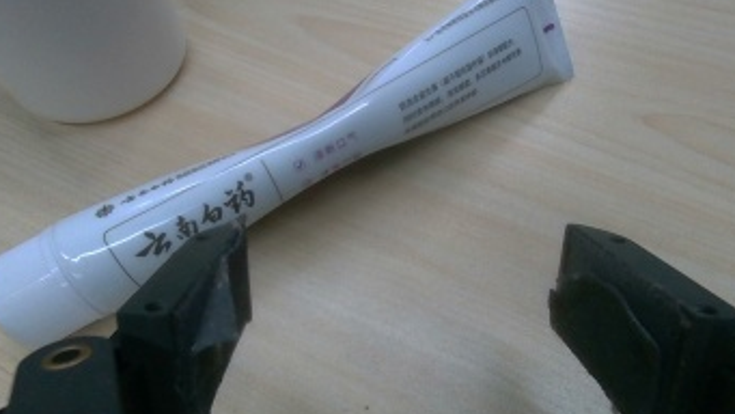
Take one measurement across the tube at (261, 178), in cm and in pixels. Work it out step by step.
True span ≈ 19.5 cm
Edges: (0, 325), (557, 14)
Span in pixels = √((557 - 0)² + (325 - 14)²) = 638 px
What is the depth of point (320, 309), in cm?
13.6
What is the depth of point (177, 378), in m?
0.065
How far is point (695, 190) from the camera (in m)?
0.151
